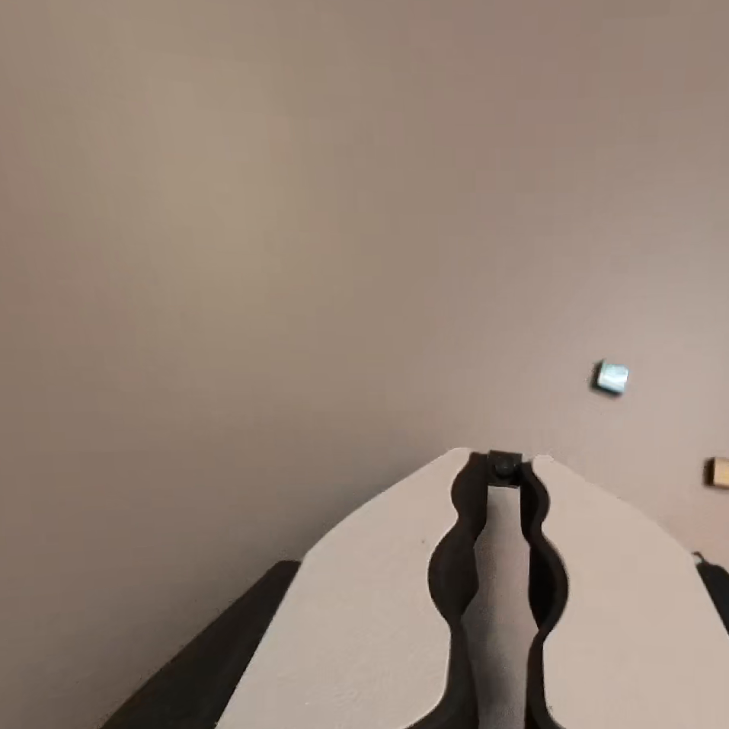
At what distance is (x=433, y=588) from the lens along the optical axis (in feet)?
0.28

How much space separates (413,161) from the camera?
18.3 centimetres

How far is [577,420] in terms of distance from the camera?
6.25 inches

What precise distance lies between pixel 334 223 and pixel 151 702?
129 mm

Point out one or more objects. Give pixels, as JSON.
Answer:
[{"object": "tiny black one-stud plate", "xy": [505, 469]}]

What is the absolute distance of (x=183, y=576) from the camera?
145 millimetres

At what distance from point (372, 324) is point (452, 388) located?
0.086 feet

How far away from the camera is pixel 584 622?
0.241 feet

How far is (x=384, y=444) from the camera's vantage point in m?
0.16

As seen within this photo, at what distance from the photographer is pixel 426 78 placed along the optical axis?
19.2 centimetres

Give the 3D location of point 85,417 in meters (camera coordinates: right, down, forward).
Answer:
(-0.061, 0.015, 0.158)

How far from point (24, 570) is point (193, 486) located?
3.8 centimetres

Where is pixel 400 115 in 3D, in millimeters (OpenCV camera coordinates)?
(13, -64, 188)

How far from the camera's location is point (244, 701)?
0.07 meters
